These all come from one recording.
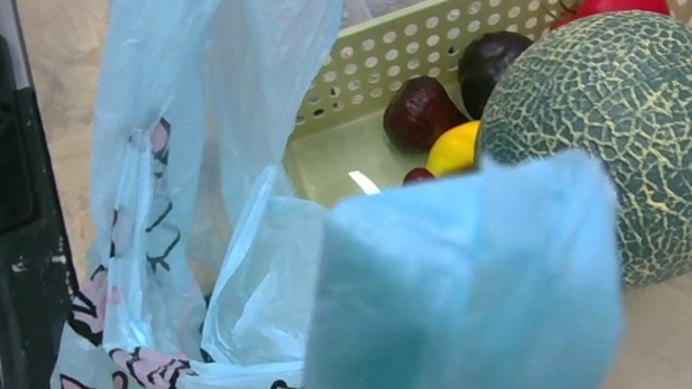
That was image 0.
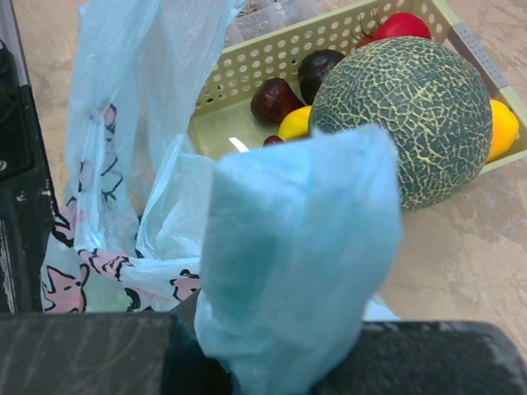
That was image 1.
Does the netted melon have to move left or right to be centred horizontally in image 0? left
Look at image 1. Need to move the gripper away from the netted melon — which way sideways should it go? left
